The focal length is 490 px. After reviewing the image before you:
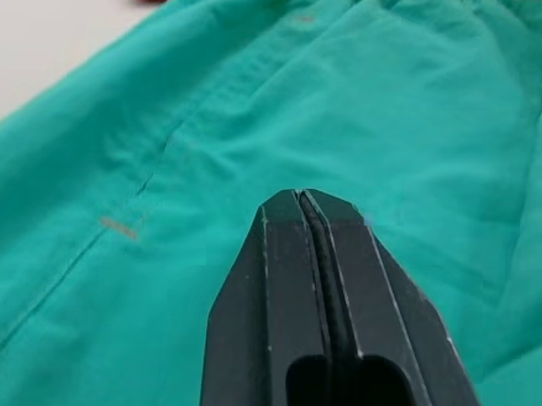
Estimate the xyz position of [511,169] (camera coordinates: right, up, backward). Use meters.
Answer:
(0.072, 0.010, -0.147)

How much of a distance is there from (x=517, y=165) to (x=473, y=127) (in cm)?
2.4

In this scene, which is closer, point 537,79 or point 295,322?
point 295,322

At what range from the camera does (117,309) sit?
0.345ft

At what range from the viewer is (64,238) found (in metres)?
0.119

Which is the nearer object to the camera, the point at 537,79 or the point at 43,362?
the point at 43,362

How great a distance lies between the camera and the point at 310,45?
210 millimetres

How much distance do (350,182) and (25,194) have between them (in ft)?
0.292

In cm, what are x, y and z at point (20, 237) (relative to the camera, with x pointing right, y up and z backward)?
(-6.1, -0.8, -11.5)

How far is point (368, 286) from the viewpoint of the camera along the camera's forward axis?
65 mm

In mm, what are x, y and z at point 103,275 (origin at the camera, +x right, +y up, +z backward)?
(-39, -17, -111)

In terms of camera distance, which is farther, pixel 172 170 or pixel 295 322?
pixel 172 170

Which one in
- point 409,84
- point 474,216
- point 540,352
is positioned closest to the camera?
point 540,352

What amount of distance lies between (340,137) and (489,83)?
0.072 m

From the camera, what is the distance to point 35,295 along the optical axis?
104 mm

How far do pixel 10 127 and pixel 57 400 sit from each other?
0.248 ft

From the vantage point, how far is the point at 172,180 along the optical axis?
5.63 inches

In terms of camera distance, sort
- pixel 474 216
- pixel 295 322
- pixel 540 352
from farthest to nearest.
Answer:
pixel 474 216
pixel 540 352
pixel 295 322

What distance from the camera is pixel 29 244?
0.115m

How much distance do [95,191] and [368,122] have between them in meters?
0.094

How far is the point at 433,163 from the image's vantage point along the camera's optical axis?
151 mm

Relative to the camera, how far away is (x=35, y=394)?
91mm
